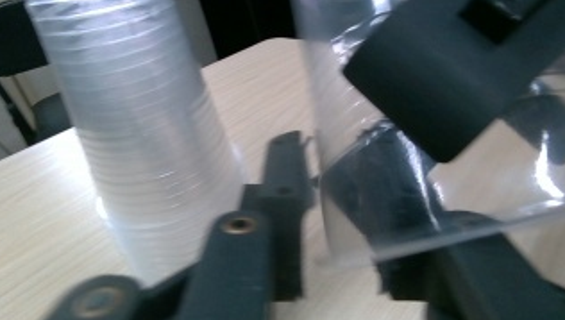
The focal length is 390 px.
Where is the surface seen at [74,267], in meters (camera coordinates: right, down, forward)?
(-0.150, 0.077, 0.286)

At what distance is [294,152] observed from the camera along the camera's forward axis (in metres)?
0.101

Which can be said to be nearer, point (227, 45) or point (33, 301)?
point (33, 301)

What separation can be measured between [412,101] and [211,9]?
1659 millimetres

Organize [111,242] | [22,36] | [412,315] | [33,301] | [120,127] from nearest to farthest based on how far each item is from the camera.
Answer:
[120,127]
[412,315]
[33,301]
[111,242]
[22,36]

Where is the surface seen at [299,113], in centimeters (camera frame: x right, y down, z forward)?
(1.9, -5.1, 42.4)

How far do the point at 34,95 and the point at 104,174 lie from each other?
4.555 feet

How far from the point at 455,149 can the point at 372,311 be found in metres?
0.178

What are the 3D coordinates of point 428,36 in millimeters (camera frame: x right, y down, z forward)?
(24, -20, 61)

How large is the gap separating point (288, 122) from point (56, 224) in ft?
0.760

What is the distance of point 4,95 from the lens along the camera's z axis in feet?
3.255

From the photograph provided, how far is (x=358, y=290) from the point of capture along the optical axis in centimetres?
22.8

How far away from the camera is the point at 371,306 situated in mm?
218

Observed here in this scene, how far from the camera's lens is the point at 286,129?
1.310 feet

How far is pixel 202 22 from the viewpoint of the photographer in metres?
1.673

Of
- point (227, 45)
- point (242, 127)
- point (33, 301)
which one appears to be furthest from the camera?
point (227, 45)

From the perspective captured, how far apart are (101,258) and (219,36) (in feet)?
4.866

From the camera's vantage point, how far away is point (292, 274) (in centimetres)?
8.2

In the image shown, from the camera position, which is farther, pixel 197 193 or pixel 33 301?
pixel 33 301

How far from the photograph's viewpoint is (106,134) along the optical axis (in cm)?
15.1

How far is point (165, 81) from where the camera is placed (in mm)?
150

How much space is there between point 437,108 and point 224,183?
0.129 m

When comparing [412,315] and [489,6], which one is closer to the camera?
[489,6]
